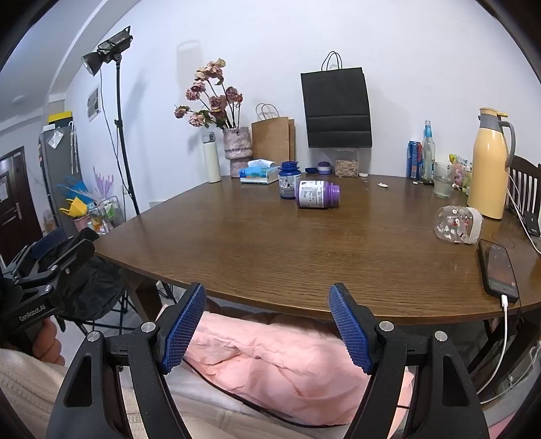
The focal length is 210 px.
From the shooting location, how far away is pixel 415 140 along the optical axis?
67.1 cm

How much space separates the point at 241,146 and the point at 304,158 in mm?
289

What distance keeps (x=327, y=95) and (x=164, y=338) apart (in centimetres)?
83.9

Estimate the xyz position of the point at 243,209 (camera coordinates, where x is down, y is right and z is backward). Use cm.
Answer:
(-5.0, -6.0, -52.7)

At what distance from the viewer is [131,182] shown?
942 millimetres

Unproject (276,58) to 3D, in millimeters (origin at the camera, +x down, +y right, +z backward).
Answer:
(-788, 41, -721)

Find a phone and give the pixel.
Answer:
(499, 270)

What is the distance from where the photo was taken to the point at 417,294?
0.630 feet

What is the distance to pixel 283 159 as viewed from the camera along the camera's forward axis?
84.6cm

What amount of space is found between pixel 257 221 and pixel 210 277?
0.194 meters

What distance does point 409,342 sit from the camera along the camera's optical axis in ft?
0.200

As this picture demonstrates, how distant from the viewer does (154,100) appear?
3.405 ft

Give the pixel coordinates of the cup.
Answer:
[457, 224]

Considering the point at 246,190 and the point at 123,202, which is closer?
the point at 246,190

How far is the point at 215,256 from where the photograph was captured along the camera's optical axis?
328 millimetres

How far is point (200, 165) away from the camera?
1.127 metres

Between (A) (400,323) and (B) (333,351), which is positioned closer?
(A) (400,323)

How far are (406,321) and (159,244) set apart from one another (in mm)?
439

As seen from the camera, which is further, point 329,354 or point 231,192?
point 231,192
